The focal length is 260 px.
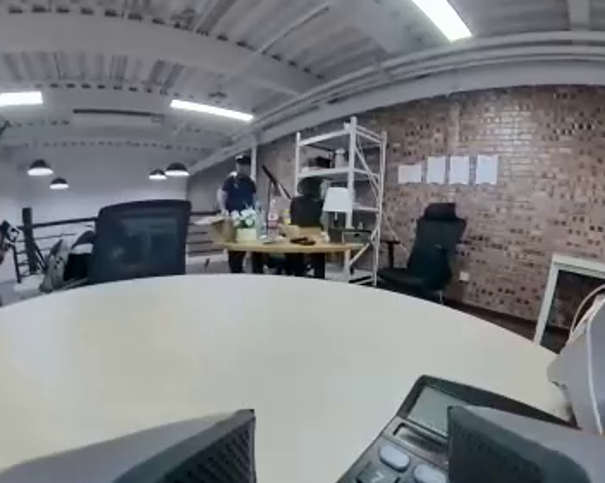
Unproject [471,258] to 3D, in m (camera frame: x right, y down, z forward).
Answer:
(1.710, 0.129, 2.286)

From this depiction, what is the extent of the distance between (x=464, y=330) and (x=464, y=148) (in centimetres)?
276.0

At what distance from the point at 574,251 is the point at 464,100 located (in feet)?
6.292

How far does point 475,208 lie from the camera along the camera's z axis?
227.8 centimetres

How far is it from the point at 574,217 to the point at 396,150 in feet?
6.878

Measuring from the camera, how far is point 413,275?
210.8 centimetres

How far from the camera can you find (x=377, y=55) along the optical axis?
9.822 feet

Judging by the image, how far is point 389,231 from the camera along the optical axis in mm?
3069

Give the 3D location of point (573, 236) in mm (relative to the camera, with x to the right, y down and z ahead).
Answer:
(2297, -153, 1529)

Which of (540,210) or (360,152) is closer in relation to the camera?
(540,210)

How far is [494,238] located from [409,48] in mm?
2281

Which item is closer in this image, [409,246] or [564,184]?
[564,184]

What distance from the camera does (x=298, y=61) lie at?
3.327 meters

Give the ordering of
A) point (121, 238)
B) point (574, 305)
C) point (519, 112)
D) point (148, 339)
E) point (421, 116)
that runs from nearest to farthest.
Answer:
point (148, 339), point (121, 238), point (574, 305), point (519, 112), point (421, 116)

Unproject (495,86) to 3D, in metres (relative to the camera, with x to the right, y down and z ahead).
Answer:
(1.861, -1.681, 2.061)

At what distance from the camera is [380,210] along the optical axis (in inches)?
122.77

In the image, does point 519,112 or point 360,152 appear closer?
point 519,112

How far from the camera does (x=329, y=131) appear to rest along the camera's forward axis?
3910 mm

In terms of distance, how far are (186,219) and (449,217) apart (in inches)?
82.72

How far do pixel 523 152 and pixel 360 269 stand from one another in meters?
2.274

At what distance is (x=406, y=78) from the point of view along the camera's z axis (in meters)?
2.687

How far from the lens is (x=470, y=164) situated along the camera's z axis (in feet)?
7.641

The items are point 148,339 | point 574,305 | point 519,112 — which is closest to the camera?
point 148,339
